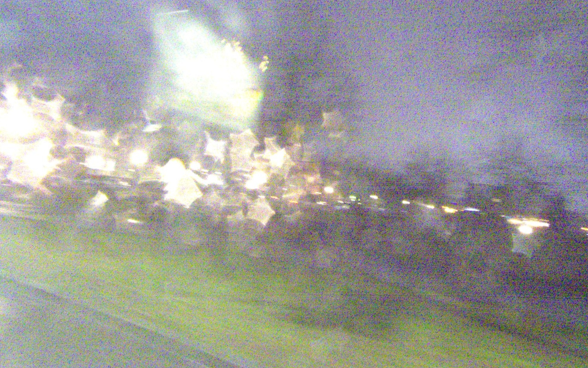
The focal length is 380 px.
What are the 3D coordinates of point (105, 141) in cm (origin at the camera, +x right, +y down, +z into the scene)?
(-665, -144, 1441)

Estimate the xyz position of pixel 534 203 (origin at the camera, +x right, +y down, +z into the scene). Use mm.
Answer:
(21486, 1623, 32735)

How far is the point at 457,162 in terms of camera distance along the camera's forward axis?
145ft

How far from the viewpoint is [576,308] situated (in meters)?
6.64

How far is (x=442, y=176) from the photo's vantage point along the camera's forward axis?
42.9 m

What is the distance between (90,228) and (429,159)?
37940 mm

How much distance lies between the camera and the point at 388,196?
49.2 meters

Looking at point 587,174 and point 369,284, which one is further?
point 587,174

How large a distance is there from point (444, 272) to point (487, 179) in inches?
1120

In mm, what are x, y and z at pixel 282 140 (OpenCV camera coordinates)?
(-485, -1806, 17116)

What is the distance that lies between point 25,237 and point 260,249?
502 centimetres

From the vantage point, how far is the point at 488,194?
3283cm

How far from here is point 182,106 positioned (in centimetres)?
498

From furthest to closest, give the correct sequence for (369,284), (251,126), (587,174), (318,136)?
(318,136) → (587,174) → (369,284) → (251,126)

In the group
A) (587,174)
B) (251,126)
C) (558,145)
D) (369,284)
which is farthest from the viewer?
(558,145)

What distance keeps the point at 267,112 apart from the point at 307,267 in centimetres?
355

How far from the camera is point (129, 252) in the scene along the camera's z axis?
7.87 meters

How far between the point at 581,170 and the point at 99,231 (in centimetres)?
1357

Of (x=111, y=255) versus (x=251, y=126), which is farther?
(x=111, y=255)

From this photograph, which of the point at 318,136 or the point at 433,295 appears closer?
the point at 433,295

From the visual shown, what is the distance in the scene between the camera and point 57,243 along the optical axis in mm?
8056

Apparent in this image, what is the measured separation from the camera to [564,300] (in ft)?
23.6

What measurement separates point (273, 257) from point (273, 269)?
119 cm
